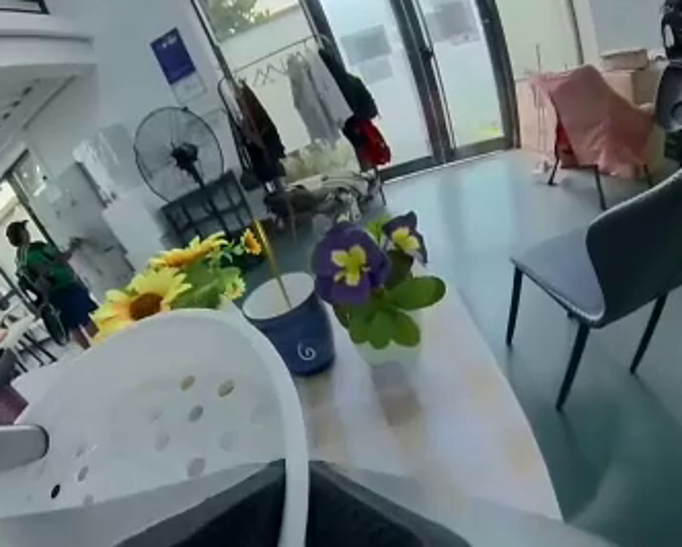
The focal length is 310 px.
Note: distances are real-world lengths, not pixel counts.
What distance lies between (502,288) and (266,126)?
2.08 meters

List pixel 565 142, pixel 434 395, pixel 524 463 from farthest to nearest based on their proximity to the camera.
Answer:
pixel 565 142, pixel 434 395, pixel 524 463

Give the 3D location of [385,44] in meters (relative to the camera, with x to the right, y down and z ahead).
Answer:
(0.444, -2.099, 2.587)

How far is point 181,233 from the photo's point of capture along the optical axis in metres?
2.91

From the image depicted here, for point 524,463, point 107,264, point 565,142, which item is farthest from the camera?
point 107,264

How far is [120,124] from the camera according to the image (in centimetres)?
249.8

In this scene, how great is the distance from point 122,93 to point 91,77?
0.40 metres

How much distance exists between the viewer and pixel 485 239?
1.81 metres

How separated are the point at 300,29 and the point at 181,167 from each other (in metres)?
1.67

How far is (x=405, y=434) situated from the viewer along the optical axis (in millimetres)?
220

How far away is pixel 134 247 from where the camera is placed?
2.66m

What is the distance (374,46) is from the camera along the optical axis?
2.59 meters

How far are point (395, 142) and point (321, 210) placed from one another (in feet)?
3.39

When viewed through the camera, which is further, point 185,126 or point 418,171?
point 418,171

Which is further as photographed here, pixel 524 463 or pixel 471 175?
pixel 471 175

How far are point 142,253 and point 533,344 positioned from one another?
315.0cm

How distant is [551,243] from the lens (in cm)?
86.0

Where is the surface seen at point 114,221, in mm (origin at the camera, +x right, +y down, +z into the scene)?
(-2135, -561, 2515)

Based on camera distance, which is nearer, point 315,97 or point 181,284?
point 181,284

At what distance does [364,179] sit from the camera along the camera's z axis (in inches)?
109.36

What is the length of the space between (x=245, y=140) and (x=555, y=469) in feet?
9.46

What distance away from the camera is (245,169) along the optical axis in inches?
110.45

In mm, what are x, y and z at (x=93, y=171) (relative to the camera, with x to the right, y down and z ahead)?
(-2340, -1066, 2428)
